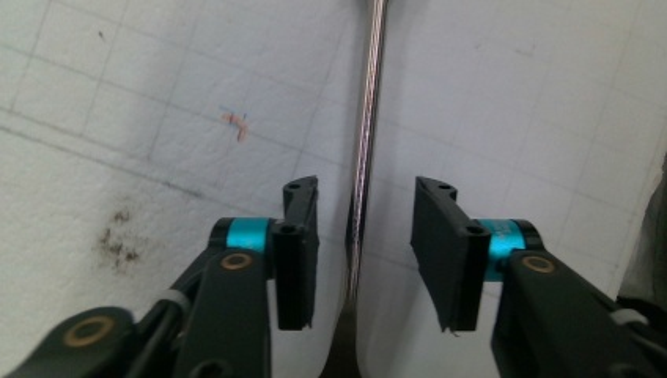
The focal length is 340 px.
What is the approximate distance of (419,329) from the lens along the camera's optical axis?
0.12 m

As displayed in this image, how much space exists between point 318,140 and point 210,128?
36 millimetres

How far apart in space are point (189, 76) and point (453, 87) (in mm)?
89

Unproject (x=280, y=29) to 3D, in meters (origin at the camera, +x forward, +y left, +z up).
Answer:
(0.114, 0.018, 0.054)

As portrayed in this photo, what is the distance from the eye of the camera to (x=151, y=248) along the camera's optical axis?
113mm

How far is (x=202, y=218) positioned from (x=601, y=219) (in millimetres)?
138

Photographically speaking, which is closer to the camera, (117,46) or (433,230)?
(433,230)

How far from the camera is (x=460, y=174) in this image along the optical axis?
11.7cm

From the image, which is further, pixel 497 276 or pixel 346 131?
pixel 346 131

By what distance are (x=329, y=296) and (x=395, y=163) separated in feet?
0.17

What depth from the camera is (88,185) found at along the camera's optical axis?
0.11 m

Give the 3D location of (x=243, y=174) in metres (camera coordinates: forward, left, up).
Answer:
(0.114, 0.030, 0.005)

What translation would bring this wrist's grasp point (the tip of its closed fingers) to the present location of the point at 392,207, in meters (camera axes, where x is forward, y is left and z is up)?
(0.003, -0.010, 0.001)

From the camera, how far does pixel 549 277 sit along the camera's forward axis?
0.06 meters

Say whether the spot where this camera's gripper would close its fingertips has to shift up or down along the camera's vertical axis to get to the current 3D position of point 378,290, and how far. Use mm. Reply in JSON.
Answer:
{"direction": "down", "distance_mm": 27}

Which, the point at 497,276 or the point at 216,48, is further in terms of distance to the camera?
the point at 216,48

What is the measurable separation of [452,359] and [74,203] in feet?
0.45

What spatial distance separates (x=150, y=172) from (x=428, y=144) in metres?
0.09

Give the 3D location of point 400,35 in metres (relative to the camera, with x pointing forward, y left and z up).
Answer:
(0.116, -0.023, 0.052)

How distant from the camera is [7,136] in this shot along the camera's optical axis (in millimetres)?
111

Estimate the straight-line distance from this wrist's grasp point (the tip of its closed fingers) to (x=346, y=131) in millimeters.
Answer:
27

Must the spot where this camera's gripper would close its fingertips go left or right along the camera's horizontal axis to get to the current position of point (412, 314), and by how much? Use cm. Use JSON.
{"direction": "right", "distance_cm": 1.8}

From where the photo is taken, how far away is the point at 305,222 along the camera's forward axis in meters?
0.07

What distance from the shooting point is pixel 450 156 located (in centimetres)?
11.7

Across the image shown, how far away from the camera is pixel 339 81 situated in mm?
115
